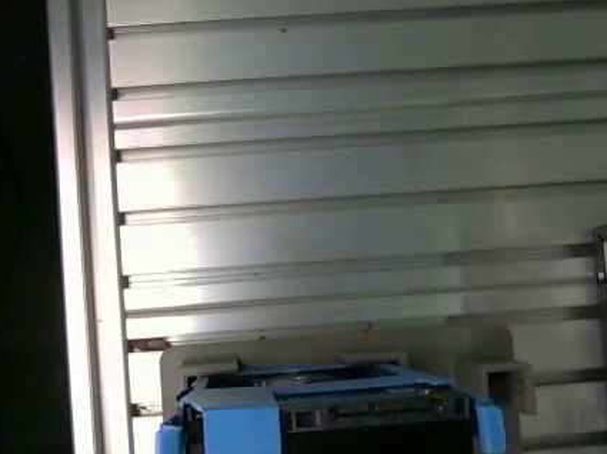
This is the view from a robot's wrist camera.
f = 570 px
Question: Which of the grey holder near (500, 387) and the disk near (357, 423) is at the greater distance from the camera?
Answer: the grey holder

Question: How much is the distance from the disk near (357, 423) to the grey holder near (500, 387) in cm?
Answer: approx. 17.4 centimetres

Question: What is the Euclidean distance between the spot at pixel (54, 33) and the ribbed metal table near (357, 144) in cm?
Answer: approx. 20.5 centimetres

Question: At what distance from the camera does the ribbed metal table near (357, 144) appear in cm?
Answer: approx. 37.0 centimetres

Question: What is the distance between the camera and the spot at pixel (54, 33) in cm?
Answer: approx. 35.4 centimetres

Question: Compute the norm of the vector from the spot at pixel (389, 341) to the spot at pixel (527, 129). Measure in cm.
Answer: approx. 16.4 centimetres

Question: I'd like the distance from the camera to the spot at pixel (119, 266). Measure in cm.
Answer: approx. 34.4 centimetres

